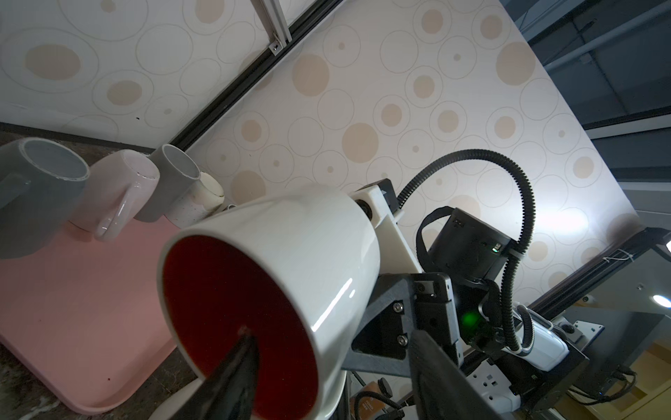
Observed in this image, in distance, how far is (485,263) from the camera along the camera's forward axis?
22.8 cm

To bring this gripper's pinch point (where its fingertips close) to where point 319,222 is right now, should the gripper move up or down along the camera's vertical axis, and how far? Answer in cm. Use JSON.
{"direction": "up", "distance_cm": 4.5}

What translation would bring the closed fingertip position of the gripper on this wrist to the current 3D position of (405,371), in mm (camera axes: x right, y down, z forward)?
(51, 54, 69)

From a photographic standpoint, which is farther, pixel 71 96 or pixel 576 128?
pixel 576 128

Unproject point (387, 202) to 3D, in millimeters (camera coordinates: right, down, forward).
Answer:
(48, -6, 208)

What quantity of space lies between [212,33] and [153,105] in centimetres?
19.9

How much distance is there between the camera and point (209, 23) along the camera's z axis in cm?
45.6

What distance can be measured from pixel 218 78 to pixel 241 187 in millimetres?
267

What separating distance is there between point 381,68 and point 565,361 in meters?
0.684

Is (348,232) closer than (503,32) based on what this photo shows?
Yes

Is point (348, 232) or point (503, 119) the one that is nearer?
point (348, 232)

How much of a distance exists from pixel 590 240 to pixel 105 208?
1.123 m

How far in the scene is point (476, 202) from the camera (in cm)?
68.0

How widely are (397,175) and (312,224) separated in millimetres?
616

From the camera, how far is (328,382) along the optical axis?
8.6cm

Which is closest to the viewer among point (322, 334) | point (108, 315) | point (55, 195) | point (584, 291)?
point (322, 334)

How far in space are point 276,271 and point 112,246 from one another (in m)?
0.403

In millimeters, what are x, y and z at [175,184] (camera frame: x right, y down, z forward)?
(-266, -39, 396)

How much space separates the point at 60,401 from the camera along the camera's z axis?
0.213 meters

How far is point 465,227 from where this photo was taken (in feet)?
0.759

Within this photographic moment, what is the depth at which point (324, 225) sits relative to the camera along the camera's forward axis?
106 millimetres

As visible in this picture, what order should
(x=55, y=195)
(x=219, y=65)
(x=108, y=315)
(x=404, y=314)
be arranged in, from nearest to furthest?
1. (x=404, y=314)
2. (x=55, y=195)
3. (x=108, y=315)
4. (x=219, y=65)

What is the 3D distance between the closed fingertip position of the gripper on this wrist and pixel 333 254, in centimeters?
3.3

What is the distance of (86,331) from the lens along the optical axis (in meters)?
0.257

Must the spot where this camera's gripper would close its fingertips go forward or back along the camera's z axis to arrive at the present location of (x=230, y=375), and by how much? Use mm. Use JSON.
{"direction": "back", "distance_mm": 22}

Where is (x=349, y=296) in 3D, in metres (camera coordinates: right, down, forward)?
(0.007, 0.035, 0.100)

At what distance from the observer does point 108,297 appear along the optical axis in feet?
0.973
